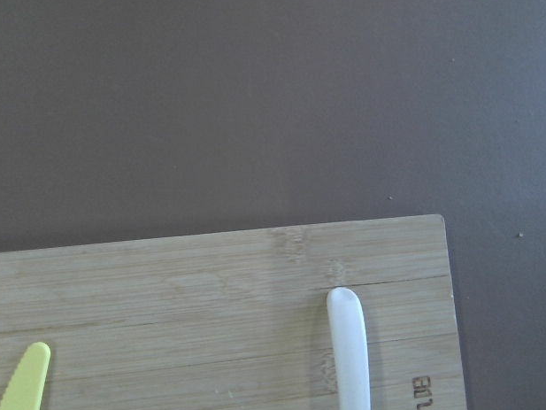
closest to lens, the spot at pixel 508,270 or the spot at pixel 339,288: the spot at pixel 339,288
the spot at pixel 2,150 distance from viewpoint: 218 millimeters
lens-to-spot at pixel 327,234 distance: 217 millimeters
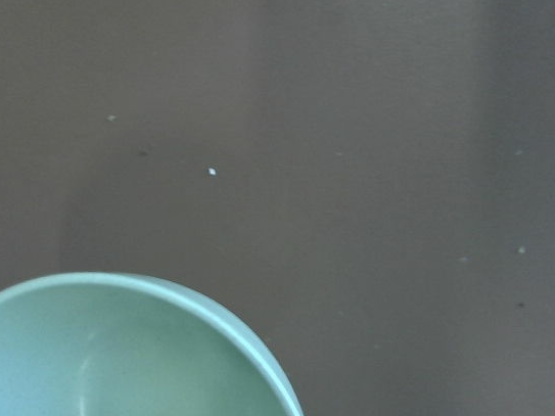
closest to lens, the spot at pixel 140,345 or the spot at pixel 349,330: the spot at pixel 140,345
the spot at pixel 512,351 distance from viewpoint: 214 millimeters
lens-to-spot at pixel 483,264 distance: 215 millimeters
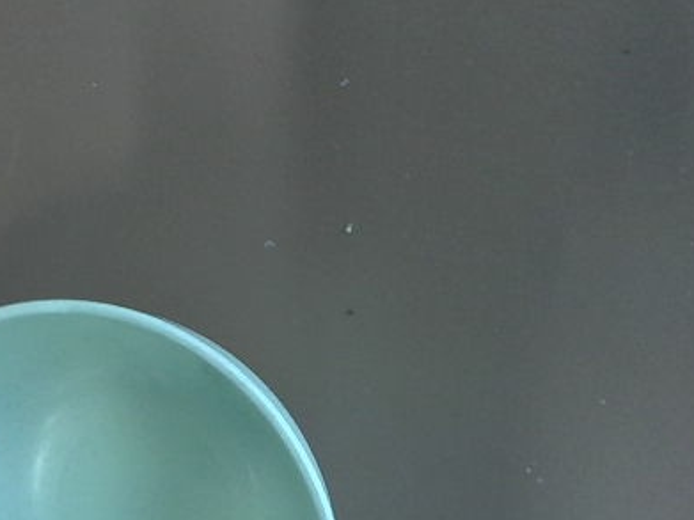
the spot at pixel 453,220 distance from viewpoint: 240 millimeters
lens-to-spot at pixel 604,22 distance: 231 millimeters
